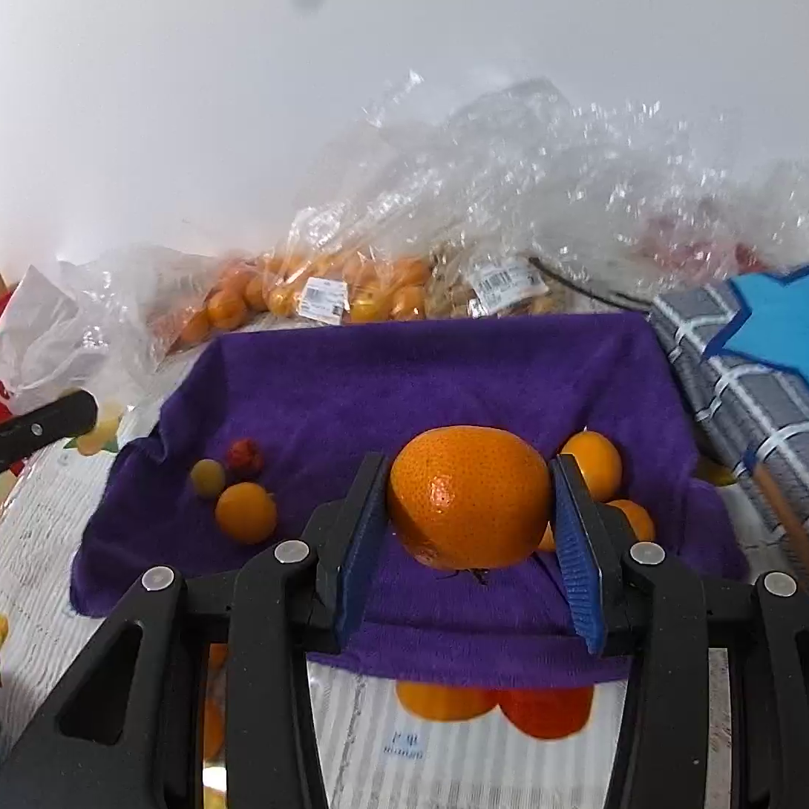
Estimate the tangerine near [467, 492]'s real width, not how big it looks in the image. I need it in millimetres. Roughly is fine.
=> About 39 mm across.
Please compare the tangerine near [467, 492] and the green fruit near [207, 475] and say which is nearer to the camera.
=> It looks like the tangerine is nearer.
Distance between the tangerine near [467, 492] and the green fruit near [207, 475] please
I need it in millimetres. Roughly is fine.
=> Approximately 219 mm.
